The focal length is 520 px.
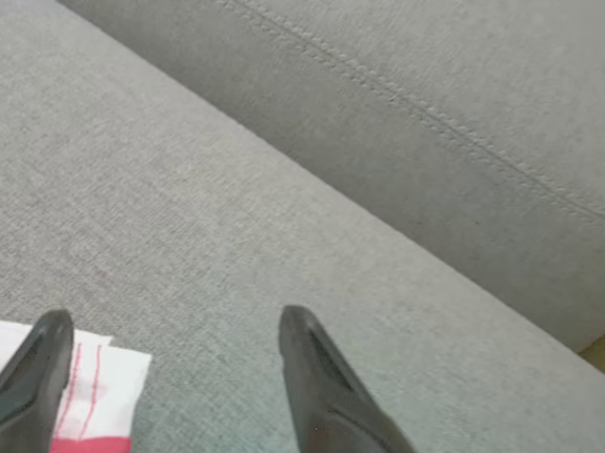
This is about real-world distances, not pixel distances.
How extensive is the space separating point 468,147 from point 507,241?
0.202 feet

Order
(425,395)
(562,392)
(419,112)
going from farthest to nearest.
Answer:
(419,112)
(562,392)
(425,395)

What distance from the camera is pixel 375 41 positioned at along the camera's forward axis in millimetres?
355

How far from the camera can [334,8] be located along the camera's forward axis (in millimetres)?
359

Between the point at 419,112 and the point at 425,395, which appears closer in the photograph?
the point at 425,395

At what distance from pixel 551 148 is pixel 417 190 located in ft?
0.262

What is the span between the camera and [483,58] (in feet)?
1.219

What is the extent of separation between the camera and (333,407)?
8.2 cm

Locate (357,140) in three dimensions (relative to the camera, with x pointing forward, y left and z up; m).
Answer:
(0.348, -0.032, 0.053)

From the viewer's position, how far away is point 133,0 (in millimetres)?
350

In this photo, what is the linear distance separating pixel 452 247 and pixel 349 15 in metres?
0.160

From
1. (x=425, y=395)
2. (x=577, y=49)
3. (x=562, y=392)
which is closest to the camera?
(x=425, y=395)

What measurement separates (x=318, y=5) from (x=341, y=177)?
0.360 ft

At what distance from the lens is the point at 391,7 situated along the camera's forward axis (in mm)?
371

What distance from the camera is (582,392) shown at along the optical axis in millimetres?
211

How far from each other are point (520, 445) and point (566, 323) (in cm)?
21.5

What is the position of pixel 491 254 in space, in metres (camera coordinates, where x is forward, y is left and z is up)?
(0.355, -0.112, -0.019)

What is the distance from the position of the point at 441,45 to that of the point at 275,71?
104 millimetres

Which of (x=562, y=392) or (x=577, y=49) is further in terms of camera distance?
(x=577, y=49)

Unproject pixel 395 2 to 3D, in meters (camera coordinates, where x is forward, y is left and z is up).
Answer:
(0.374, -0.056, 0.143)

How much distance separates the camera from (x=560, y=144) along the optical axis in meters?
0.361

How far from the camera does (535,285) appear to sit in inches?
14.14

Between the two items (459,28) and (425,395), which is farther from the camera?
(459,28)
